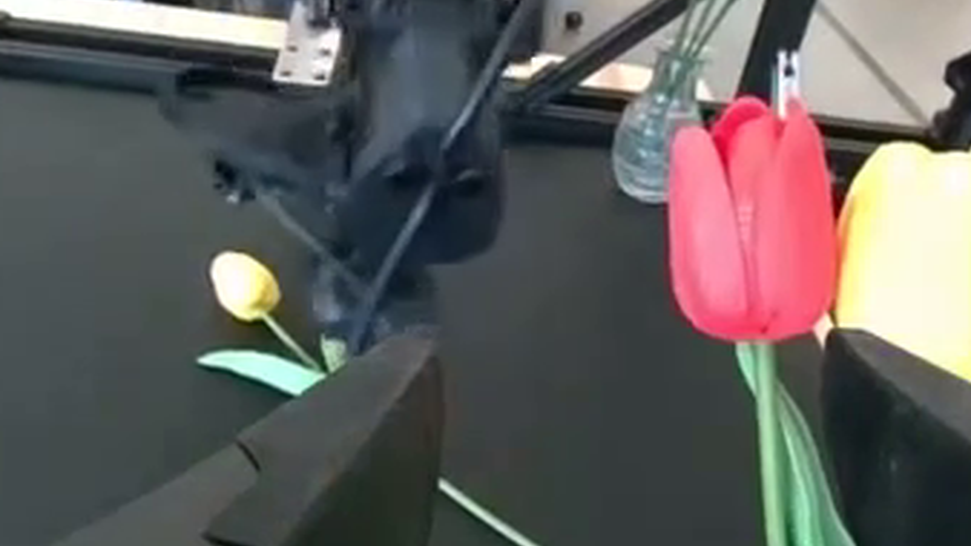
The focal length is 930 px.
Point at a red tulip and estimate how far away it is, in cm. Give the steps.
Location: (748, 168)
Endpoints: (752, 99), (752, 340)
Size in the image = 340 - 99 = 241 px
Real size: about 4.5 cm
Depth = focal length * real size / size in the image = 930 * 4.5 / 241 = 17.4 cm
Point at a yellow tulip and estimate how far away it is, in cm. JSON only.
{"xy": [935, 288], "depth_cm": 16.4}
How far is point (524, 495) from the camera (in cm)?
50.0
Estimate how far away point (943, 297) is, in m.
0.164
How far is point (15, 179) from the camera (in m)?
0.650
